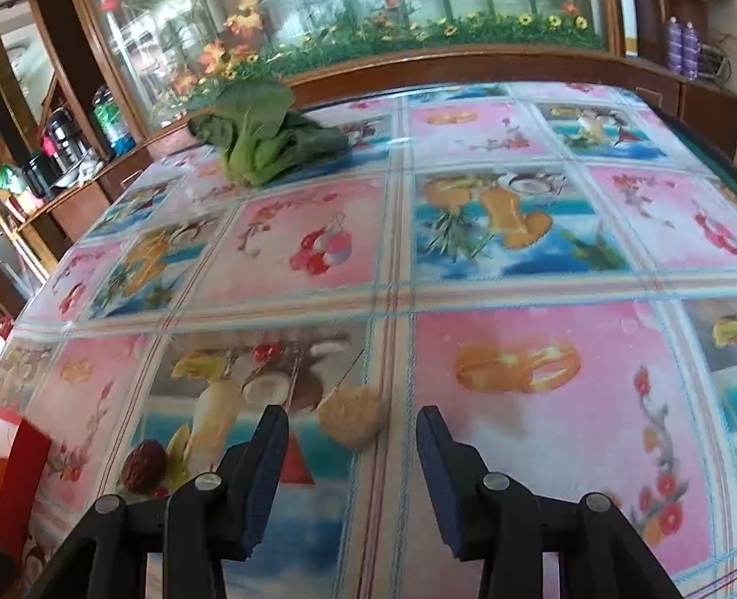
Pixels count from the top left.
### So how far away from us is the fruit-print tablecloth @ (529, 255) in this picture? Reply in plain English.
The fruit-print tablecloth @ (529, 255) has a depth from the camera of 0.181 m.

### From where the camera sits, does the dark red date @ (144, 466) lie nearer than pixel (117, 126)? Write 1 for yes and 0 for no.
1

### Is it pixel (288, 589) or pixel (247, 433) that's closer to the camera? Reply in plain English.
For pixel (288, 589) versus pixel (247, 433), closer to the camera is pixel (288, 589).

### Is the camera more than 0.089 m away from the tan round fruit @ (353, 415)? Write 1 for yes and 0 for no.
1

### Pixel (426, 91) — depth? Reply in plain English.
The photo places pixel (426, 91) at a depth of 0.399 m.

### From the camera's point of view, which is nearer: pixel (316, 591) or pixel (76, 339)? Reply in plain English.
Of pixel (316, 591) and pixel (76, 339), the one in front from the camera's view is pixel (316, 591).

### What is the Euclidean distance between the fruit-print tablecloth @ (529, 255) and the dark red date @ (144, 466)? Reply in plain English.
Straight-line distance, the fruit-print tablecloth @ (529, 255) to the dark red date @ (144, 466): 0.221 m.

